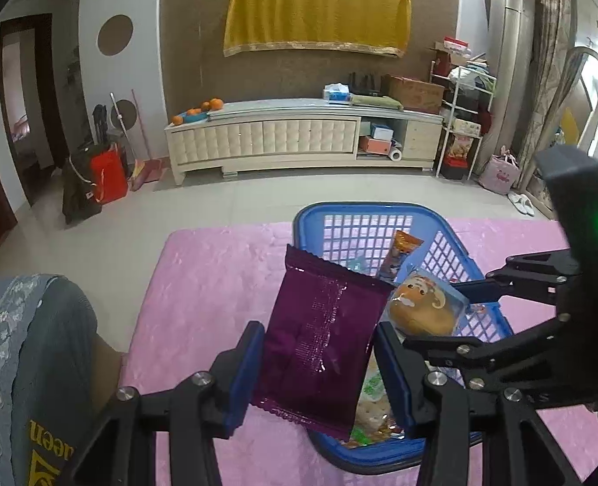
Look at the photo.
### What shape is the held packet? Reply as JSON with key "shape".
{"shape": "rectangular"}

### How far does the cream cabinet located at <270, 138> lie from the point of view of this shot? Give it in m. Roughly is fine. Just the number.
1.43

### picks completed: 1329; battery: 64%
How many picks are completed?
1329 picks have been completed.

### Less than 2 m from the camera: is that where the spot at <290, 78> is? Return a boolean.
true

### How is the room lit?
Fairly evenly, with soft light

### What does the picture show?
A gripper holds a shiny purple packet near a blue basket of packaged items on a pink surface, with a long cream cabinet across the room.

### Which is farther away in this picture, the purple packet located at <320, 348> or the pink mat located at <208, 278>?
pink mat

